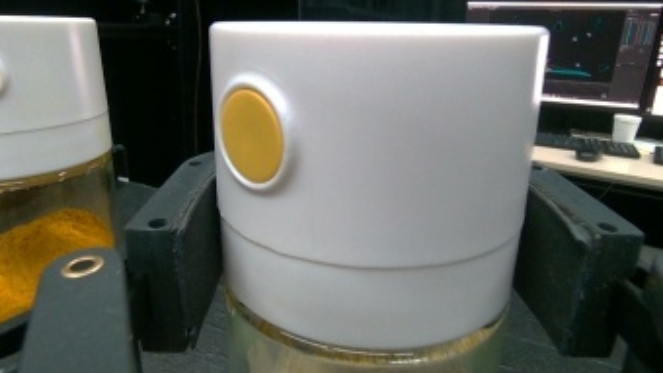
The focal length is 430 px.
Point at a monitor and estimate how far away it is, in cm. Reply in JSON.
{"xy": [603, 32], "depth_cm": 147.8}
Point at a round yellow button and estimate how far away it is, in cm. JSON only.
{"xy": [250, 122], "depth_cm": 6.3}
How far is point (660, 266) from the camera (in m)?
0.062
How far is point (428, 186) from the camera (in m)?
0.060
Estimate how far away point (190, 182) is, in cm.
8.5
